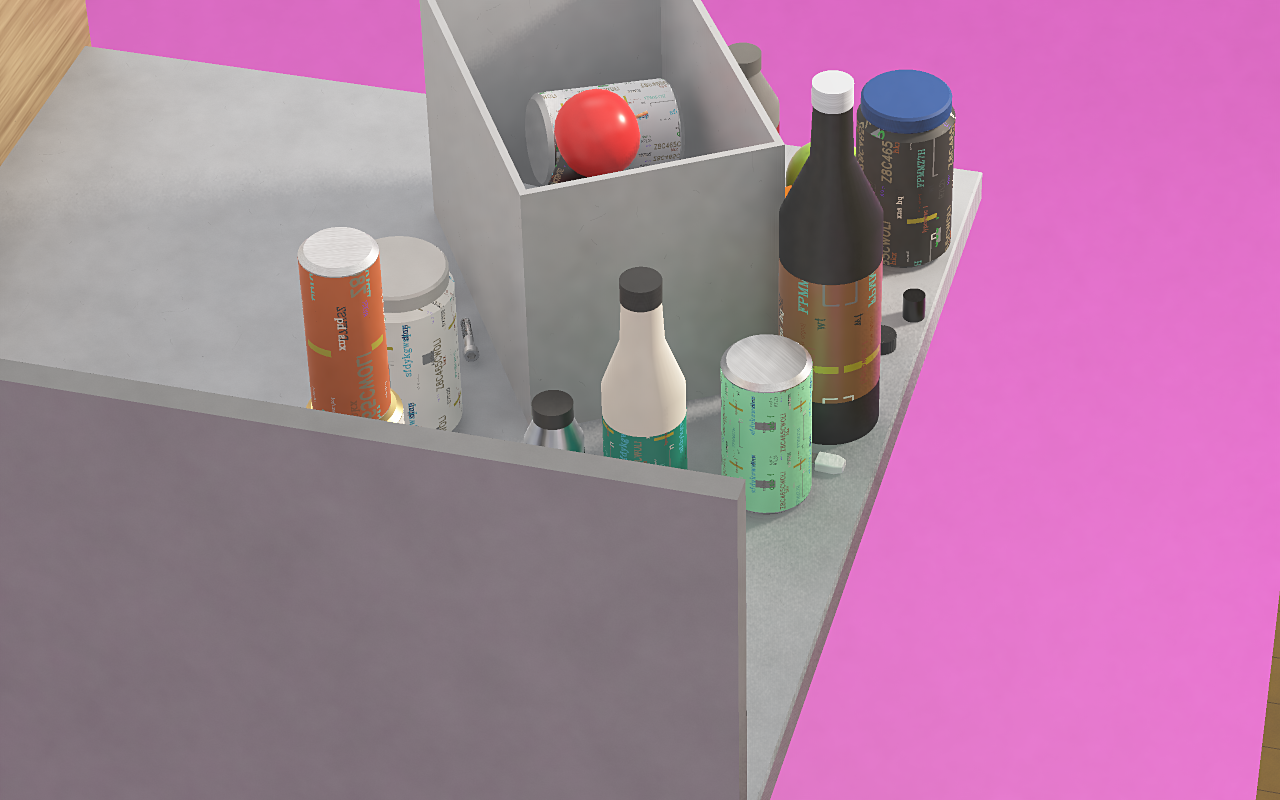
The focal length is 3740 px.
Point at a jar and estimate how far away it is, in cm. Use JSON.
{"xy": [909, 162], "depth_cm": 289.6}
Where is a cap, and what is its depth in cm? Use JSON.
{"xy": [914, 305], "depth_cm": 290.1}
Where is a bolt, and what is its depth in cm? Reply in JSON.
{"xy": [468, 341], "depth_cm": 288.9}
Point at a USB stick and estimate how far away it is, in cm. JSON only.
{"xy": [828, 463], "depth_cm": 276.7}
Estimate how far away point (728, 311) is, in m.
2.801
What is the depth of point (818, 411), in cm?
277.9
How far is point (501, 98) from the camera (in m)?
2.986
